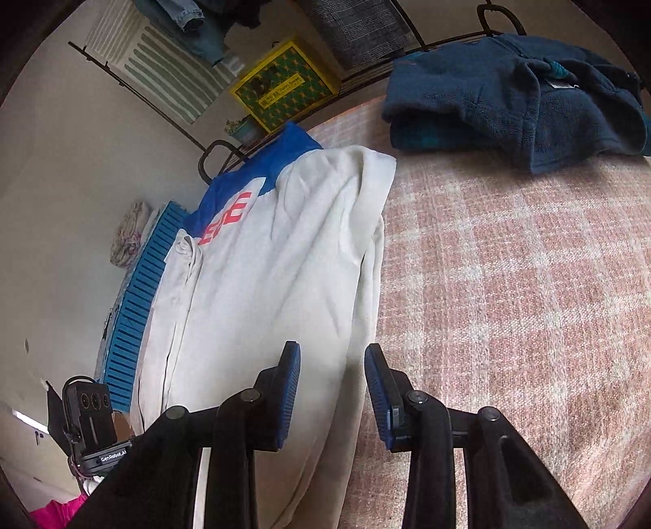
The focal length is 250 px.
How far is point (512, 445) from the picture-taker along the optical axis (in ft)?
0.153

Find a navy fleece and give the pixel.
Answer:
[509, 90]

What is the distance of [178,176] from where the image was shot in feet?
5.268

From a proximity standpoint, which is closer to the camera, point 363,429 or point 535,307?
point 535,307

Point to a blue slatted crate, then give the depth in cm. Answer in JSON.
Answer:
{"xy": [138, 305], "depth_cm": 150.5}

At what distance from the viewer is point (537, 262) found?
107 millimetres

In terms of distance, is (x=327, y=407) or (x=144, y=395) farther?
(x=144, y=395)

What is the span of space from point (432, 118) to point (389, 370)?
192 mm

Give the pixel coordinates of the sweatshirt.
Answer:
[265, 285]

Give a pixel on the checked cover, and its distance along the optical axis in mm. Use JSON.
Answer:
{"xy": [509, 305], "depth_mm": 111}

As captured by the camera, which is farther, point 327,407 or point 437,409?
point 327,407

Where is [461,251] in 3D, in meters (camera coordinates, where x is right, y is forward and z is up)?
(0.085, 0.143, 0.020)

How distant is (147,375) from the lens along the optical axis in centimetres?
30.6

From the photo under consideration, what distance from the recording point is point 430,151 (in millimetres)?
196

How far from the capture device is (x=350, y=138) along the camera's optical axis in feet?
0.966

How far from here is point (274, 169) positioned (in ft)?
1.128

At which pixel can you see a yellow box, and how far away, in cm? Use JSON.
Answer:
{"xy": [285, 86], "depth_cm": 66.7}

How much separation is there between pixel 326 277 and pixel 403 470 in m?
0.135

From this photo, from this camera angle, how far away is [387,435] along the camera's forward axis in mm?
68

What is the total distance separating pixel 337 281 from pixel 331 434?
0.102m

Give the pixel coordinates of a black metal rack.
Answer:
(220, 151)

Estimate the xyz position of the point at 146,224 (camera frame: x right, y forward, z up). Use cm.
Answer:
(-167.9, 182.4, 53.6)

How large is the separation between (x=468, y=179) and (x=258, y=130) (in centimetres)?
103.9
